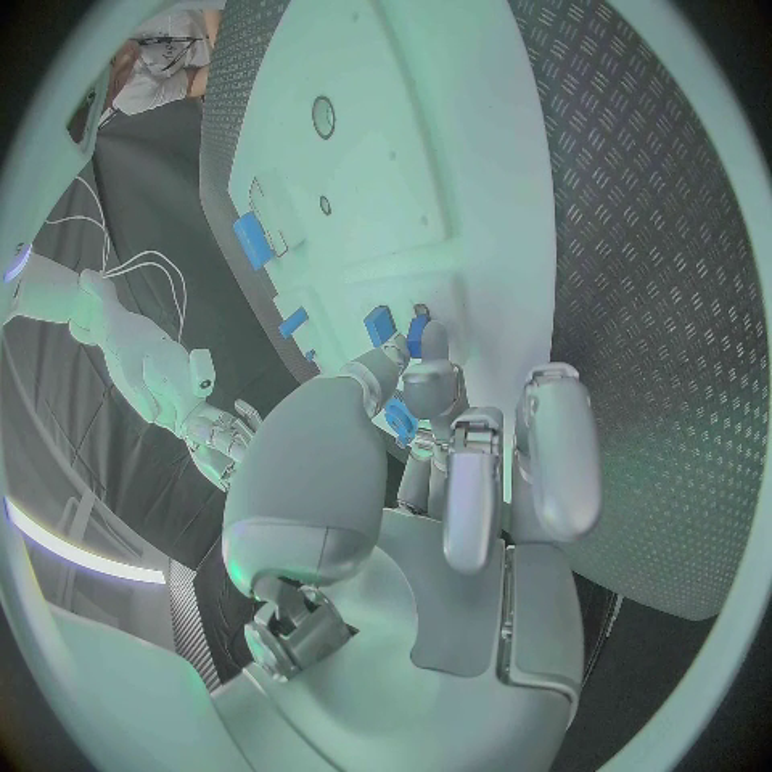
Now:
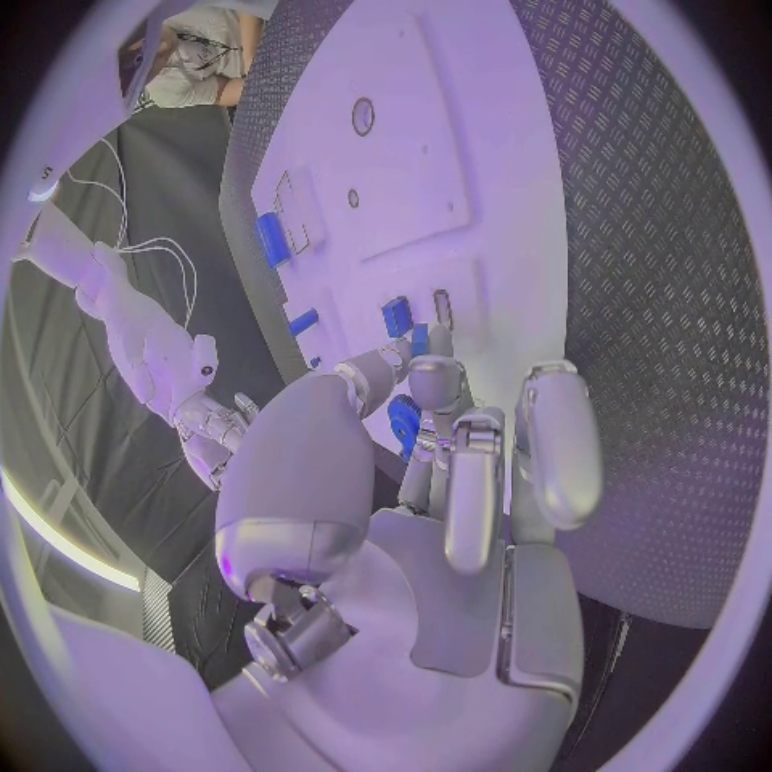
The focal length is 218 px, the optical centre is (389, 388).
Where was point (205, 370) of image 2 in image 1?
[203, 384]
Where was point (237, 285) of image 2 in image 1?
[228, 272]
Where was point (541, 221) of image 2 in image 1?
[527, 236]
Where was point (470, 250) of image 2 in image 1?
[449, 262]
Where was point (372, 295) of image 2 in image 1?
[355, 298]
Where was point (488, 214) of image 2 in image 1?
[467, 226]
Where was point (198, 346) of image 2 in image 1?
[194, 362]
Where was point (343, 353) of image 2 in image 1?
[337, 349]
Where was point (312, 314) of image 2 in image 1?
[302, 313]
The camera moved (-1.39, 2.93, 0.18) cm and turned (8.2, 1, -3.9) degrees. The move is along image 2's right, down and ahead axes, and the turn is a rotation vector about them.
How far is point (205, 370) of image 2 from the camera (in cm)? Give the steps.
In image 1: (203, 384)
Lens distortion: too large to triangulate
Estimated depth: about 21.6 cm
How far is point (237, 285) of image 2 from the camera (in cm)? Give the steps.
In image 1: (228, 272)
Lens distortion: too large to triangulate
Estimated depth: about 88.4 cm
